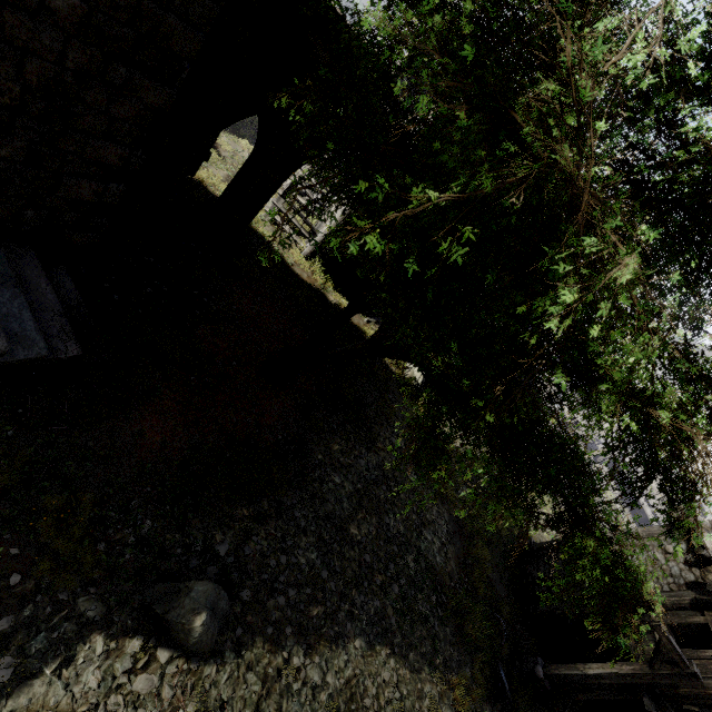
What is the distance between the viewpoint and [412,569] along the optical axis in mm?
9602

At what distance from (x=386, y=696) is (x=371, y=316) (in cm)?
1298

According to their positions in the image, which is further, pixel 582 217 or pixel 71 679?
pixel 71 679

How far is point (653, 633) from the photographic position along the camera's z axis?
10.4m

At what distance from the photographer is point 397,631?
811cm

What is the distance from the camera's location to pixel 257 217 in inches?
573

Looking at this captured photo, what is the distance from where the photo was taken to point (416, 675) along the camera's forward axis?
781 cm

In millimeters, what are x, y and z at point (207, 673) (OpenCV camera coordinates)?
(-2182, 4667, 5230)

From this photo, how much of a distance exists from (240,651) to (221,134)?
18.8 m

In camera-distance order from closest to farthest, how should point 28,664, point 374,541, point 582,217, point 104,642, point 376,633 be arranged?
1. point 582,217
2. point 28,664
3. point 104,642
4. point 376,633
5. point 374,541

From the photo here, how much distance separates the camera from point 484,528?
13195mm

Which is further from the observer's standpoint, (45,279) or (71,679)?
(45,279)

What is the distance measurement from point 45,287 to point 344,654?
872 centimetres

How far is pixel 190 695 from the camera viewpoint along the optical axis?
496 cm

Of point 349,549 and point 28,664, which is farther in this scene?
point 349,549

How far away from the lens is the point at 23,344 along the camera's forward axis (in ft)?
17.4

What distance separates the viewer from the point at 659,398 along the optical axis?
3.67 m

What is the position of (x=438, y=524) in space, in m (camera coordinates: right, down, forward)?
(2.73, 5.55, 11.73)

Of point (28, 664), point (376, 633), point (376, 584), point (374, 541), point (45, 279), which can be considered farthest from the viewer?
point (374, 541)

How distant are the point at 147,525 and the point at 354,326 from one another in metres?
10.6

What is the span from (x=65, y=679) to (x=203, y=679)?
1.75 meters

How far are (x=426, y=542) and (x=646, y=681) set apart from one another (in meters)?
5.89

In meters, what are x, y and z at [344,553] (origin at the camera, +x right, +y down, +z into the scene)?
(-0.27, 4.57, 8.23)
